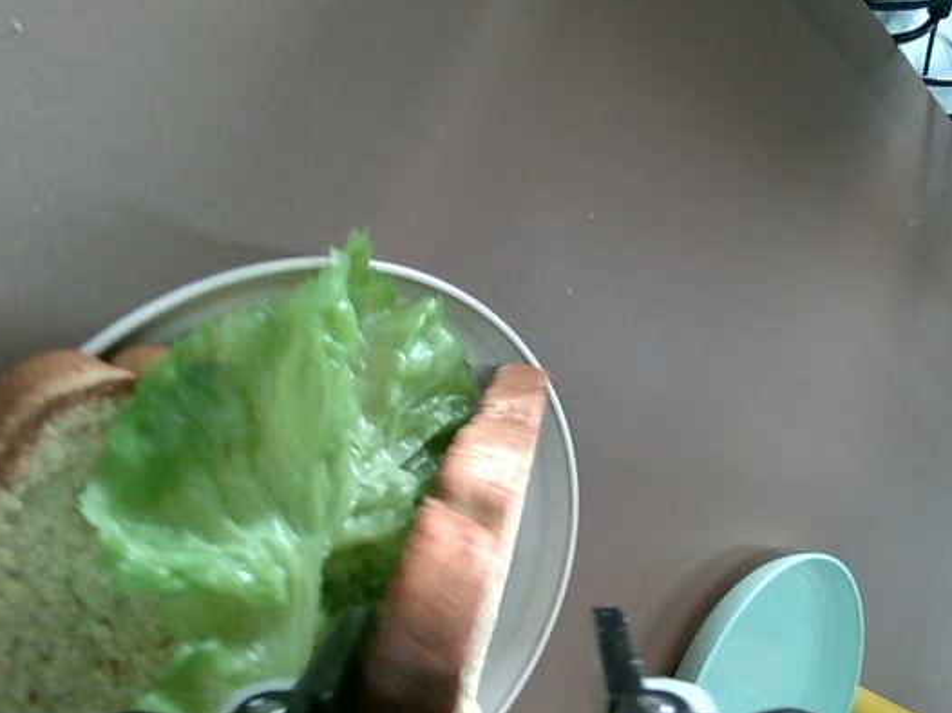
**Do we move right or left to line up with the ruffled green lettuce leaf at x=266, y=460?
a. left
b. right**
a. left

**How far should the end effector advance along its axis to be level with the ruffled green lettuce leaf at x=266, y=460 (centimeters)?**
1.7 centimeters.

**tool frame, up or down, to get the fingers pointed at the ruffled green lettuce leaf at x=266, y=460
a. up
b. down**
a. up

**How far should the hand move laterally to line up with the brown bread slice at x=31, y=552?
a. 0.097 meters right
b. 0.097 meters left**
b. 0.097 meters left

